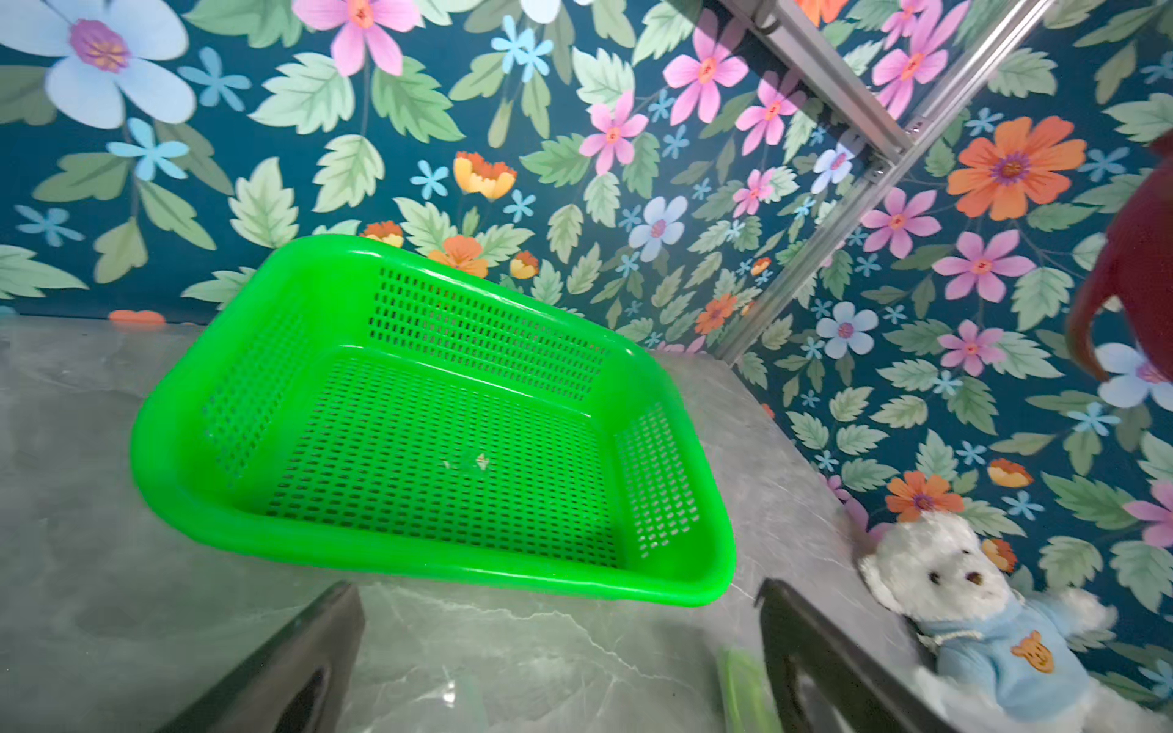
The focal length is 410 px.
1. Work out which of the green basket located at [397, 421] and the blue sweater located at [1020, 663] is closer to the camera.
the green basket
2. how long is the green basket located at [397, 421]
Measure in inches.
approximately 14.9 in
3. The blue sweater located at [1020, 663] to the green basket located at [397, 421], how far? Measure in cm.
approximately 69.2 cm
